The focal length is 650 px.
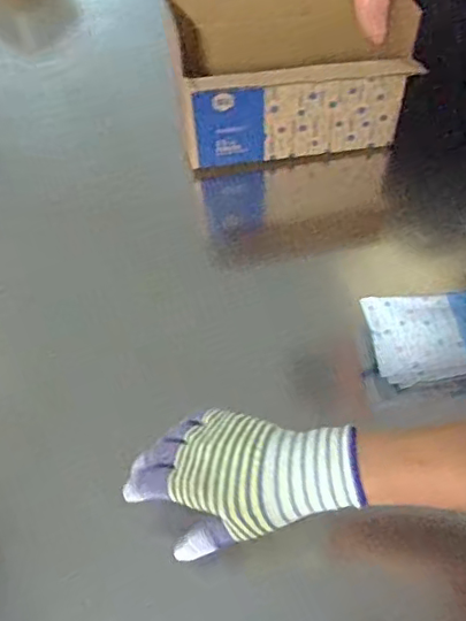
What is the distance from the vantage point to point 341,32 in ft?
2.327

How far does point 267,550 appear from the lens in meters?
0.681

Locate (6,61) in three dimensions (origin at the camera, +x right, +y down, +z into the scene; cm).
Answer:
(-42.4, -47.0, 127.0)

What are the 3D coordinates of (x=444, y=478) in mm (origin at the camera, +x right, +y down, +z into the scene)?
(149, 119, 444)

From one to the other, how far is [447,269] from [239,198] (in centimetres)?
29.9

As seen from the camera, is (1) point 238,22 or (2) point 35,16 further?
(2) point 35,16

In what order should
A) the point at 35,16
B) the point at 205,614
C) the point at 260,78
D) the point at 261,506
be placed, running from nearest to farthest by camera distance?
the point at 261,506 → the point at 260,78 → the point at 35,16 → the point at 205,614

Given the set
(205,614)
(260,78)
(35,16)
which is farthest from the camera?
(205,614)

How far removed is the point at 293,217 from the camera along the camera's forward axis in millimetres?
872

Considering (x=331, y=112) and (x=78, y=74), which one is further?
(x=78, y=74)

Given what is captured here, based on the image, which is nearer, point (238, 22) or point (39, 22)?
point (238, 22)

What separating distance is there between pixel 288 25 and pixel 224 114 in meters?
0.130

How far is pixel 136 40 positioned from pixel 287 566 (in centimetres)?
93.8

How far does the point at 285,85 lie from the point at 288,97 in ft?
0.046

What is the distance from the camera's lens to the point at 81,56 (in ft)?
4.034

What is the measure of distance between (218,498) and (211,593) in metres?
1.077

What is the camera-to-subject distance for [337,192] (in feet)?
2.759

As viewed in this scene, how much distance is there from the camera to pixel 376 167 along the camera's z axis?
804 millimetres

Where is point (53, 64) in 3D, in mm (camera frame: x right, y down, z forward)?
(-332, -460, 1252)

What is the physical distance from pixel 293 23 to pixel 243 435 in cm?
48.4

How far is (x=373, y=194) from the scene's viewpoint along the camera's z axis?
2.795 feet

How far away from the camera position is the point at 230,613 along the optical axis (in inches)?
53.69

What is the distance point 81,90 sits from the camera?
1.277 meters
